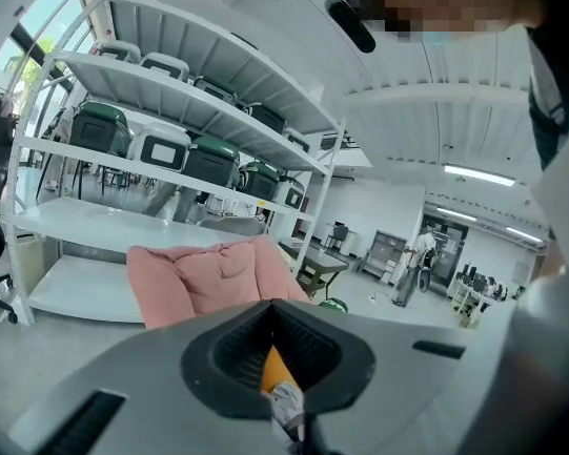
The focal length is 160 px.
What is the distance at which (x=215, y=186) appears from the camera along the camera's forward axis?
29.34 inches

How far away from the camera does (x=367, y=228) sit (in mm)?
4357

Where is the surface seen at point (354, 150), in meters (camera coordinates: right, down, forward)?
(1.816, -1.909, 3.639)

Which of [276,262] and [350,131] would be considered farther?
[350,131]

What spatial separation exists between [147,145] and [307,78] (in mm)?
1944

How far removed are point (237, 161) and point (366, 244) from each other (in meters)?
4.47

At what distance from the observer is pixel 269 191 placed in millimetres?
1117

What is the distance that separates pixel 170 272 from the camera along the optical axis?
0.915ft

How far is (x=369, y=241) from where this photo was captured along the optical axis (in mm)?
4304

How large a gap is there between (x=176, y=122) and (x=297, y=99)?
0.95m

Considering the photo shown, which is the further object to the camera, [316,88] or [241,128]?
[316,88]

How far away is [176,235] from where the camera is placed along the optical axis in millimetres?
913

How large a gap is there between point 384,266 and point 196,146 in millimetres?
4765

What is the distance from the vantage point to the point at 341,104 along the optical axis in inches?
73.06

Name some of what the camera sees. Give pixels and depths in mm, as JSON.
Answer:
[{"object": "seat", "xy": [207, 277], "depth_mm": 368}]

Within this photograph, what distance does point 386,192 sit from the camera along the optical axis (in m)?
4.05

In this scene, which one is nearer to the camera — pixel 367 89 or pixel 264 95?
pixel 264 95

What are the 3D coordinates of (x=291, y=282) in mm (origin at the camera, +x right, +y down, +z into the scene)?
(36, 249, 708)
